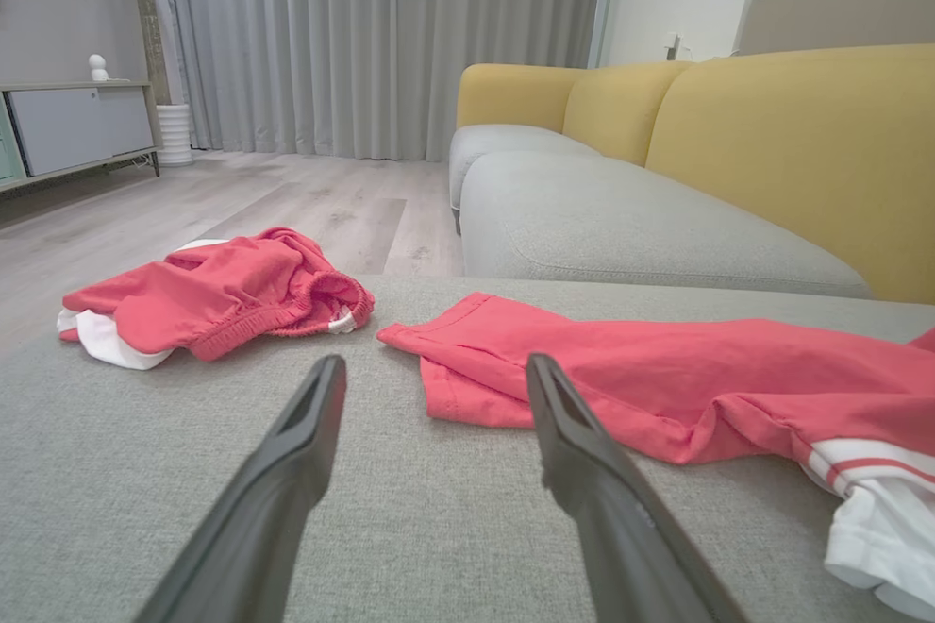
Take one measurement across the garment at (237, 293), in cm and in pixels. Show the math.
Real size ≈ 22.1 cm
Edges: (59, 331), (338, 272)
Size in the image = √((338 - 59)² + (331 - 272)²) = 285 px
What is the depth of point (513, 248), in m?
0.71
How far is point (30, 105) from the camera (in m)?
1.76
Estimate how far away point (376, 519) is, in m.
0.20
